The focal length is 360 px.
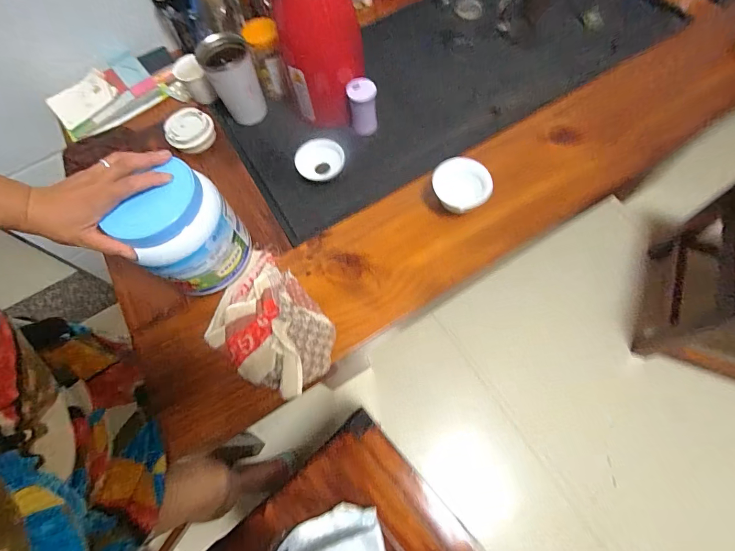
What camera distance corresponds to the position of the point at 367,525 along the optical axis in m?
0.685

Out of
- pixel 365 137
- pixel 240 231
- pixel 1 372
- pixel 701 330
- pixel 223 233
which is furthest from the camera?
pixel 701 330

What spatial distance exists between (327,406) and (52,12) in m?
1.196

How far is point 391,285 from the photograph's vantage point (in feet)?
1.797

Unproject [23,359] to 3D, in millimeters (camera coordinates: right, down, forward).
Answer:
(-280, 68, 296)

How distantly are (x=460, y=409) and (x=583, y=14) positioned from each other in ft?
3.995

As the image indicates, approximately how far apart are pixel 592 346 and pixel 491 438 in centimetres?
50.9

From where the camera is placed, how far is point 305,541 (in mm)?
688

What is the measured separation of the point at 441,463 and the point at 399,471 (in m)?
0.642

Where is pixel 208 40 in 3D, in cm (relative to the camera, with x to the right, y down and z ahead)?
(-28.0, -41.2, 63.9)

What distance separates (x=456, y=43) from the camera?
76.8cm

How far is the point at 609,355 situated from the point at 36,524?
1517mm

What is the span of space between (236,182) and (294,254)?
0.661 feet

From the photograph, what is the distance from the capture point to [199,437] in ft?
1.624

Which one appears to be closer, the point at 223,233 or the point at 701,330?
the point at 223,233

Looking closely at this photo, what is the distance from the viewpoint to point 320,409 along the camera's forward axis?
4.070 feet

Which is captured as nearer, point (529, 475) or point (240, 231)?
point (240, 231)

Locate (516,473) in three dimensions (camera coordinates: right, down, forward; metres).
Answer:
(0.475, 0.631, 1.163)

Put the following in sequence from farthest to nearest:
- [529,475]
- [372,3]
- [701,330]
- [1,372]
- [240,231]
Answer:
[529,475], [701,330], [372,3], [240,231], [1,372]

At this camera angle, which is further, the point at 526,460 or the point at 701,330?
the point at 526,460

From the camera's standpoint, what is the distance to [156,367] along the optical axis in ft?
1.729

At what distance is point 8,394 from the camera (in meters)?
0.274

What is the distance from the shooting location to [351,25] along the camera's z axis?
1.992 ft
